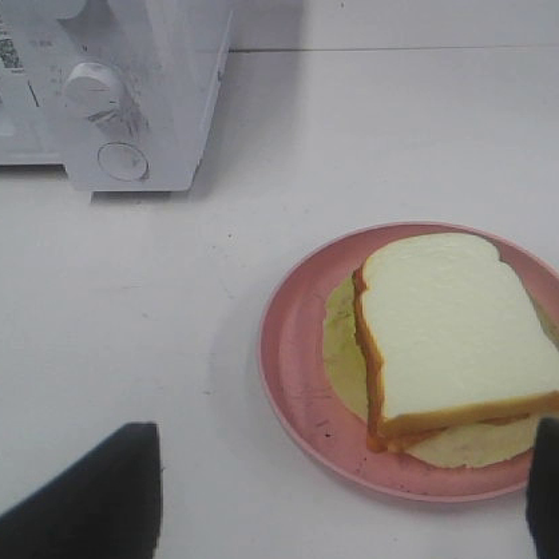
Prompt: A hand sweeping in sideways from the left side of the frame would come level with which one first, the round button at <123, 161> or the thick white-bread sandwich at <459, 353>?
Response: the round button

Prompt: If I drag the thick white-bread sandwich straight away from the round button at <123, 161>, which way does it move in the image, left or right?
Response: right

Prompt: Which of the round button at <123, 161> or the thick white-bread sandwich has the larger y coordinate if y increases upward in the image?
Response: the round button

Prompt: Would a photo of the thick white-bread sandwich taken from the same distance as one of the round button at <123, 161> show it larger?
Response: yes

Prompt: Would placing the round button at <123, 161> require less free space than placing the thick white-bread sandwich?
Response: yes

